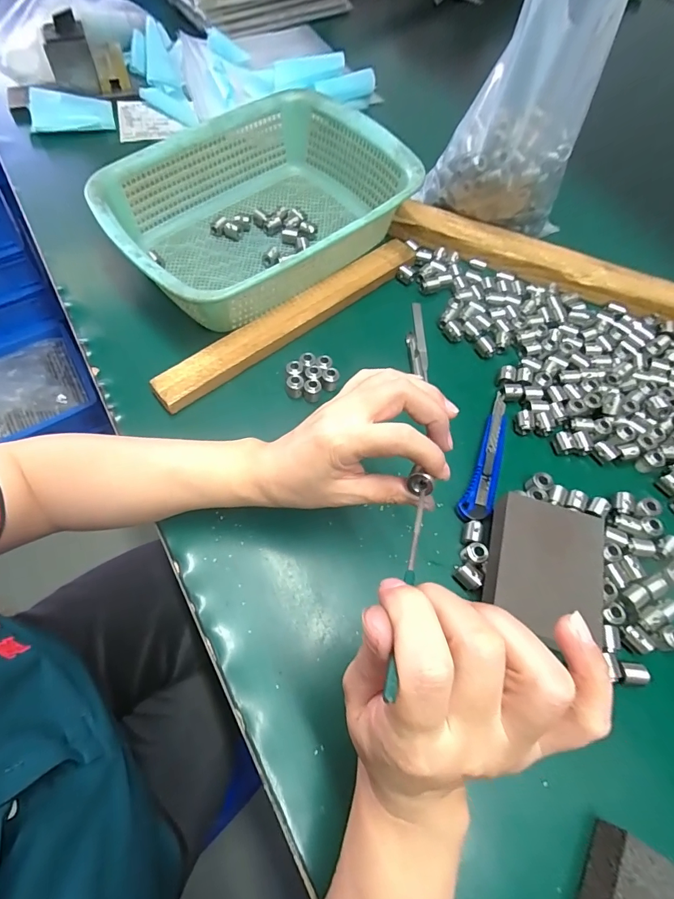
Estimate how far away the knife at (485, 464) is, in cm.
36.9
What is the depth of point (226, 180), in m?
0.403
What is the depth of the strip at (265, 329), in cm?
42.4
